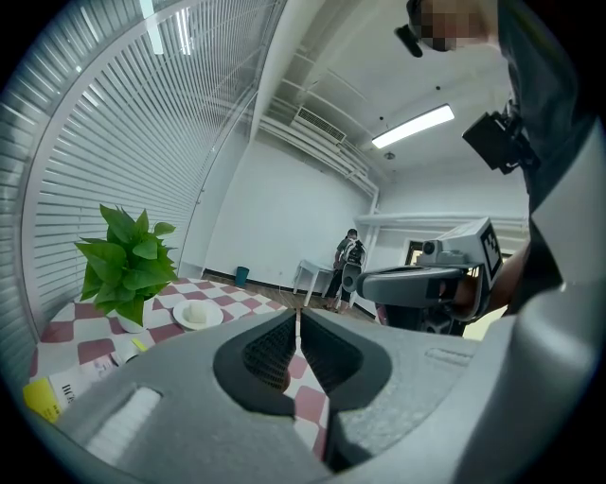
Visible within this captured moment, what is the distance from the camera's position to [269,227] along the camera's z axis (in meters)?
2.574

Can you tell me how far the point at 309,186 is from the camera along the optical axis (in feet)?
9.216

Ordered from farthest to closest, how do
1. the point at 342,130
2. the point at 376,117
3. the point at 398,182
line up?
the point at 398,182, the point at 342,130, the point at 376,117

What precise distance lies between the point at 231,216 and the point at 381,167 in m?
3.448

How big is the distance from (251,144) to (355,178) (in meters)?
2.202

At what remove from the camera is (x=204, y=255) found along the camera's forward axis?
185.0 centimetres

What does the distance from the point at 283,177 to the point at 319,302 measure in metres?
2.676

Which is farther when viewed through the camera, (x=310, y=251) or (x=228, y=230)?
(x=310, y=251)

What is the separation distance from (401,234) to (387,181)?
1.308 m

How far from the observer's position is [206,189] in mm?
1112

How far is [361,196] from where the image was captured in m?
3.383

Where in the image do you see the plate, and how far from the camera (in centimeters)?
(196, 313), 33.3 centimeters

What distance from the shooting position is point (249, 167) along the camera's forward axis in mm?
2268

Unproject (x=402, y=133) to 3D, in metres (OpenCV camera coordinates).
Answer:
(1.341, -1.432, 1.384)

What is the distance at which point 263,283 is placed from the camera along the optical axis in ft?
8.766

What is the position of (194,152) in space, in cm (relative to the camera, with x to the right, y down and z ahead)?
(-63.7, -53.3, 65.2)

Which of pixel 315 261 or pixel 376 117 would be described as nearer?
pixel 376 117

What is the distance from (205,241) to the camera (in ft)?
5.697
